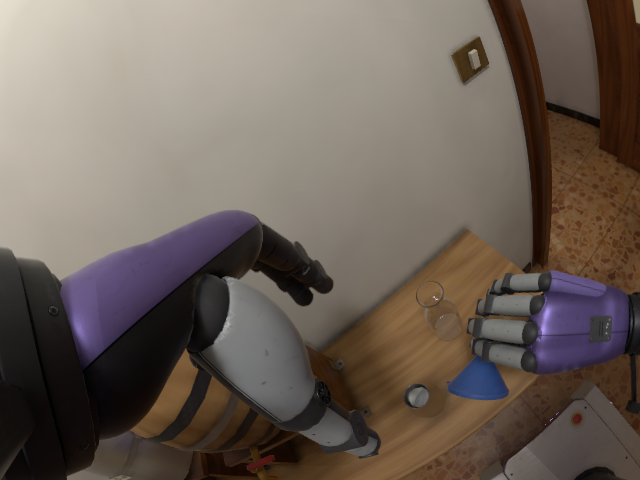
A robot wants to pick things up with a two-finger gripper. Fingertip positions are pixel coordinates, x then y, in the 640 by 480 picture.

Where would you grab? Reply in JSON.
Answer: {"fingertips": [[423, 316], [449, 295]]}

